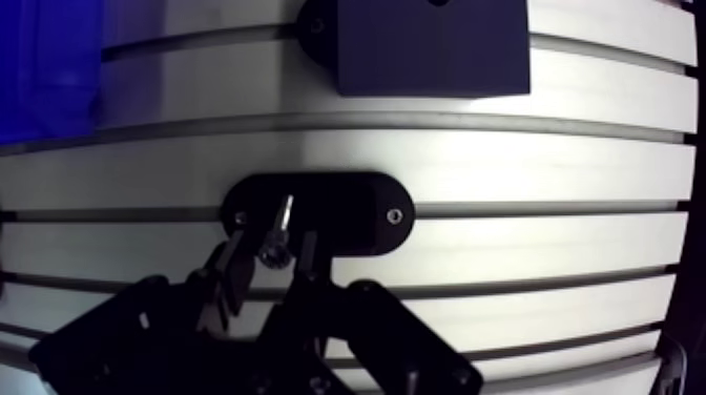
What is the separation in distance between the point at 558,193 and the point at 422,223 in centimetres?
8.7

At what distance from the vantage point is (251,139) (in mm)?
214

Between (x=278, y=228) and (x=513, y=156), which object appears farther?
(x=513, y=156)

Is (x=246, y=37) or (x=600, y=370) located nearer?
(x=246, y=37)

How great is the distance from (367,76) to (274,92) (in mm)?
84

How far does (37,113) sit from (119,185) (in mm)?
80

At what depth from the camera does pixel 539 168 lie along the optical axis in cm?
21.8

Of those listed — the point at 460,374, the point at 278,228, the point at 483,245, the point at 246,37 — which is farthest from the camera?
the point at 483,245

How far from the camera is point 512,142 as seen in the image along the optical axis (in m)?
0.214

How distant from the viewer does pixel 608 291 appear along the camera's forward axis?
0.780 ft

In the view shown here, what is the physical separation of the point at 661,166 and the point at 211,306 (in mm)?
285

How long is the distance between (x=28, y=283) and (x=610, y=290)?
17.19 inches

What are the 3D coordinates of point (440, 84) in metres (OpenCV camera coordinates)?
(0.034, -0.045, 0.140)

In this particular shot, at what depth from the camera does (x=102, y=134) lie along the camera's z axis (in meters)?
0.218

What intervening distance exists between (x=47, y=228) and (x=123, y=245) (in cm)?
6.9

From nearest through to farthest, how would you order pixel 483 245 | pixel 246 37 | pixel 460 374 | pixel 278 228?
pixel 460 374 < pixel 278 228 < pixel 246 37 < pixel 483 245

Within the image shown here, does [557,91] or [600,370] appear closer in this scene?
[557,91]

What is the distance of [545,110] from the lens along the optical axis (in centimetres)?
20.9

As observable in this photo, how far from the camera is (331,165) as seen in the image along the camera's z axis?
217mm

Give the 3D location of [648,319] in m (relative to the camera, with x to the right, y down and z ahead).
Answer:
(0.237, 0.088, 0.244)

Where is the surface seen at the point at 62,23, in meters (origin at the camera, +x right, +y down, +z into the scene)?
(-0.150, -0.097, 0.155)

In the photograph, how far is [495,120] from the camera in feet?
0.711

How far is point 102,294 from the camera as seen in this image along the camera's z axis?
9.29 inches
